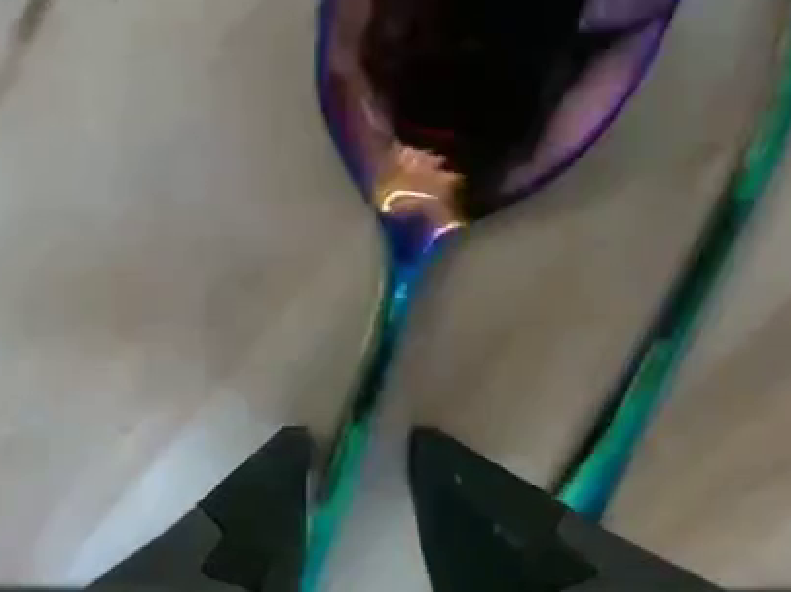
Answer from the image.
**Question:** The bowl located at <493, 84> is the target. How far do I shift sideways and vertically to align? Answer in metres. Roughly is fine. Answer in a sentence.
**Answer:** Translate 0.02 m to the right and 0.06 m up.

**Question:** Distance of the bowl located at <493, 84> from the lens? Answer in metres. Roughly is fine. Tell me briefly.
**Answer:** 0.09 m or so.

